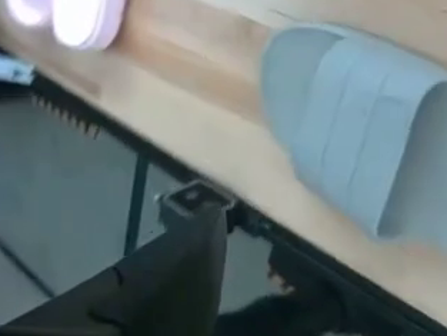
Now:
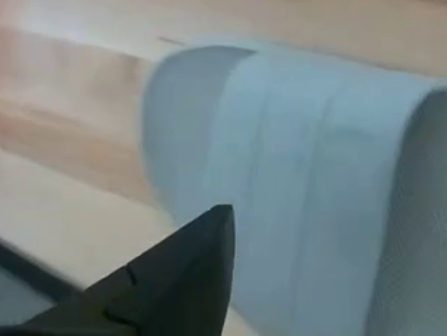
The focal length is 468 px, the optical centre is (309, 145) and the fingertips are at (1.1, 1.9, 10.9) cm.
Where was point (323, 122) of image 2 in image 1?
[378, 94]
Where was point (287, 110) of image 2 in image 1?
[359, 84]
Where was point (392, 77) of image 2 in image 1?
[419, 70]
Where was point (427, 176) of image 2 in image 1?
[436, 127]
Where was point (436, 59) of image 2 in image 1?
out of view
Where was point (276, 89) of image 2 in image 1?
[354, 68]
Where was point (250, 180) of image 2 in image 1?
[334, 118]
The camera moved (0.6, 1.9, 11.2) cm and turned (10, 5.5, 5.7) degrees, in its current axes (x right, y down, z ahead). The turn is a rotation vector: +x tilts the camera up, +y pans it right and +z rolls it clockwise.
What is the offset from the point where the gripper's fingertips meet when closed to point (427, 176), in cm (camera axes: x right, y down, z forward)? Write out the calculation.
Same point in image 1: (436, 127)
Lens distortion: small
Without the rotation = (436, 127) rotated by (-10, -5.5, -5.7) degrees = (391, 198)
Shift in x = 391 - 427 = -36 px
Pixels from centre = 391 - 309 = 82 px
Depth = (focal length · move right - pixels from centre · move ahead) / shift = (468 · 0.6 - 82 · 11.2) / (-36) = (280.8 - 918.4) / (-36) = -637.6 / (-36) = 17.7 cm
Right of the camera = (x - centre x) · depth / focal length = (427 - 309) · 17.7 / 468 = 4.5 cm
Down from the camera = (y - centre y) · depth / focal length = (176 - 145) · 17.7 / 468 = 1.2 cm
Offset = (right, down, depth) - fingertips = (4.5, 1.2, 17.7) - (1.1, 1.9, 10.9) = (3.4, -0.7, 6.8) cm
Is that point where the fingertips would close? no
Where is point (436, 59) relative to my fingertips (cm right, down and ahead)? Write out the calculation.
Same point in image 1: out of view, so can't triangulate
Estimated depth ≈ 17.1 cm
Right of the camera = (x - centre x) · depth / focal length = (436 - 309) · 17.1 / 468 = 4.6 cm
Down from the camera = (y - centre y) · depth / focal length = (59 - 145) · 17.1 / 468 = -3.1 cm
Offset = (right, down, depth) - fingertips = (4.6, -3.1, 17.1) - (1.1, 1.9, 10.9) = (3.5, -5.0, 6.2) cm
Is that point where the fingertips would close? no
